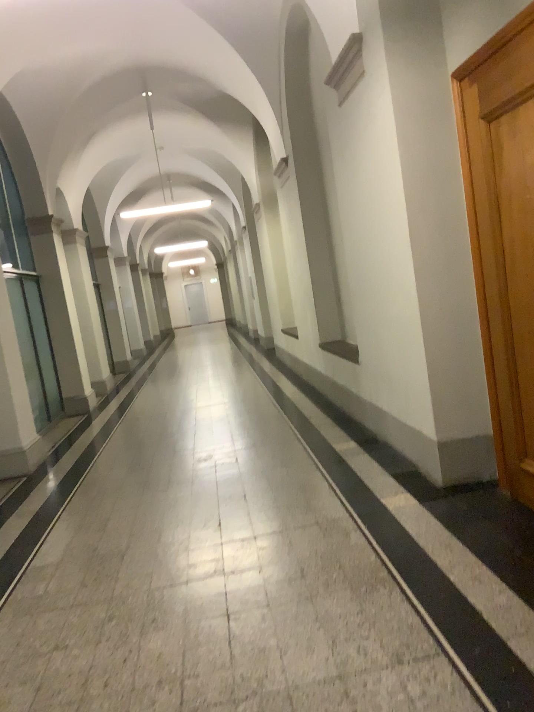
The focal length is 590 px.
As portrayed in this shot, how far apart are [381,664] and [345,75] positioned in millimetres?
3909

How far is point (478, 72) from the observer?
313 centimetres

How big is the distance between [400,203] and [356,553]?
2141 millimetres

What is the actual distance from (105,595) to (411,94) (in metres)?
3.41

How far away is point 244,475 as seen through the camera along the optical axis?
4.75 metres

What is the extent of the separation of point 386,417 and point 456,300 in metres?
1.34

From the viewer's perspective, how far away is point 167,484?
15.8ft

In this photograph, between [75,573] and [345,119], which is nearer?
[75,573]

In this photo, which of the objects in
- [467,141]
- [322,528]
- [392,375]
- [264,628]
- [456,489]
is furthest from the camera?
[392,375]

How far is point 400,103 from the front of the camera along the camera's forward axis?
12.1 ft

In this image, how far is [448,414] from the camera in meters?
3.88

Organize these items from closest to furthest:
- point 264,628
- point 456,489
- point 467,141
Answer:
1. point 264,628
2. point 467,141
3. point 456,489

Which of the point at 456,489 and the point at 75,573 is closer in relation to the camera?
the point at 75,573

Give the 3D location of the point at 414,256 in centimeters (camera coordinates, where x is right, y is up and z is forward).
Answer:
(95, 59, 380)

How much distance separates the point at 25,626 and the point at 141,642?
72cm

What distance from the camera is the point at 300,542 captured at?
3.40 meters

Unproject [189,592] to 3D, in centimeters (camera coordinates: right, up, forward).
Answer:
(-39, -124, 302)

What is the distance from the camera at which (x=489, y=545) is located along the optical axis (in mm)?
3037

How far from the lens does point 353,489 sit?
13.4 feet

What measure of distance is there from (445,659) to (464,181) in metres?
2.48

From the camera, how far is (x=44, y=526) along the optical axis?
4.38m

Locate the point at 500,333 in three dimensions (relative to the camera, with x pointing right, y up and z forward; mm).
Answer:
(1335, 82, 3371)
